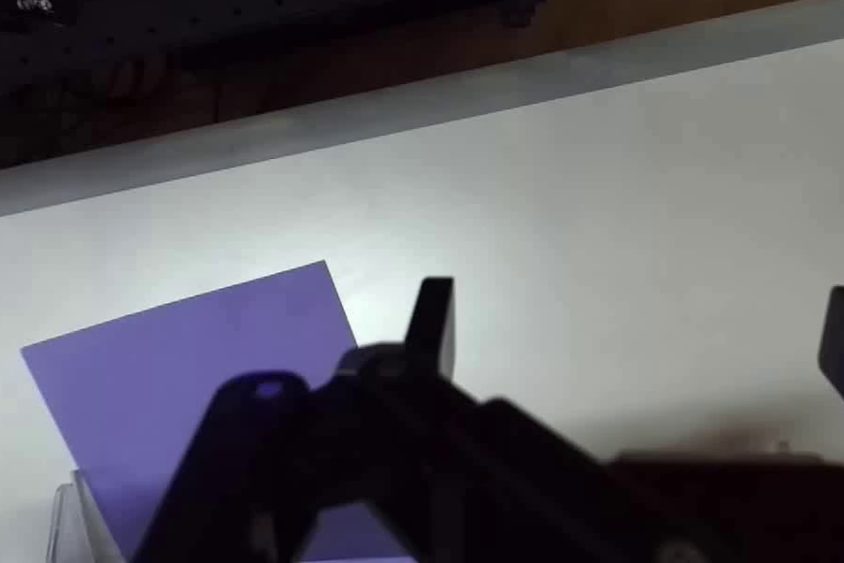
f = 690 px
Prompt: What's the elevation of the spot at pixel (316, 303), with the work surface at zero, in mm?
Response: approximately 0 mm

